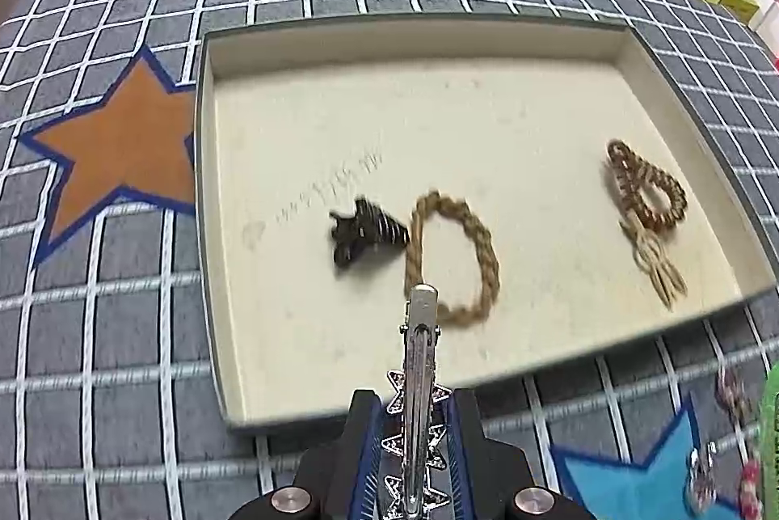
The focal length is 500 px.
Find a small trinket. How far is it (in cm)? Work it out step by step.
Pixel: (371, 225)
Edges: (333, 240), (394, 218)
Apparent size = √((394 - 333)² + (240 - 218)²) = 65 px
Real size ≈ 2.8 cm
Distance from the camera = focal length × real size / apparent size = 500 × 2.8 / 65 = 21.5 cm
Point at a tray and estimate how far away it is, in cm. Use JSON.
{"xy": [497, 112], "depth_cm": 27.9}
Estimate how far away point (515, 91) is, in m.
0.290
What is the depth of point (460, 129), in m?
0.267
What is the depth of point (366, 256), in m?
0.223
